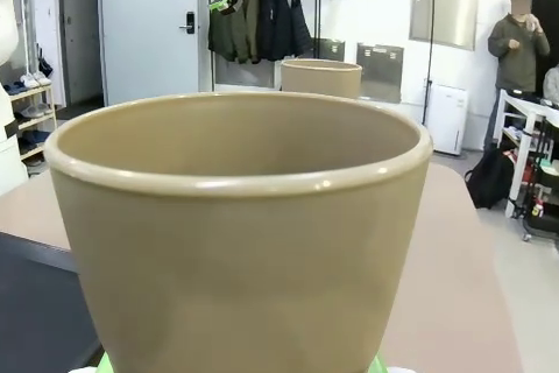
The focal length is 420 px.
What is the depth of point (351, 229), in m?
0.061
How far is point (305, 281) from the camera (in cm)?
6.3
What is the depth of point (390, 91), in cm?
355.1
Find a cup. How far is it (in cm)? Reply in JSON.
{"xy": [338, 78], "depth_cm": 38.8}
